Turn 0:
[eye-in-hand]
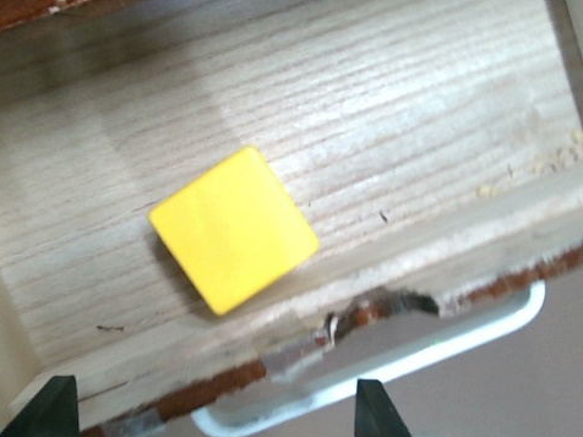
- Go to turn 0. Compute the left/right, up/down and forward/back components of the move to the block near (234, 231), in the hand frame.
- 4 millimeters right; 52 millimeters up; 26 millimeters forward
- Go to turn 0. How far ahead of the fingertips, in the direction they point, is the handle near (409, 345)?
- around 51 millimeters
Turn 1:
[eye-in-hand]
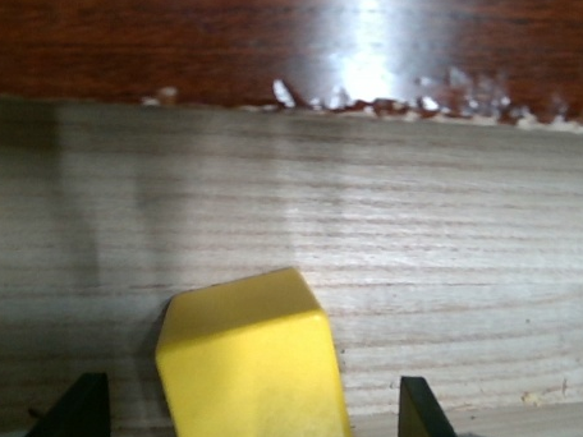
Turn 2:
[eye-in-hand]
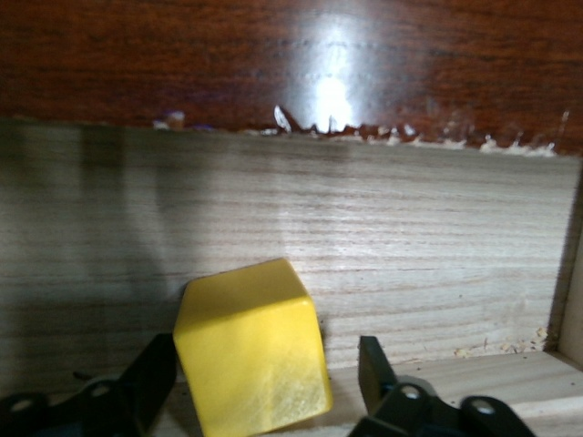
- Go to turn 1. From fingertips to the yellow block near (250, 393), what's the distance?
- around 23 millimeters
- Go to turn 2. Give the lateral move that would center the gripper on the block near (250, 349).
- 5 millimeters left
